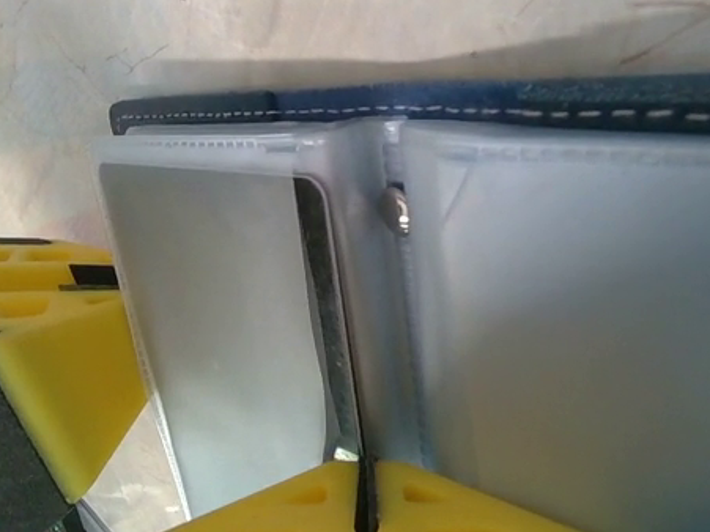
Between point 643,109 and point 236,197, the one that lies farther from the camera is point 236,197.
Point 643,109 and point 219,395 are 8 cm apart.
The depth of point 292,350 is 9 cm.
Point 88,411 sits 12 cm from the camera.
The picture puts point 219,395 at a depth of 11 cm.
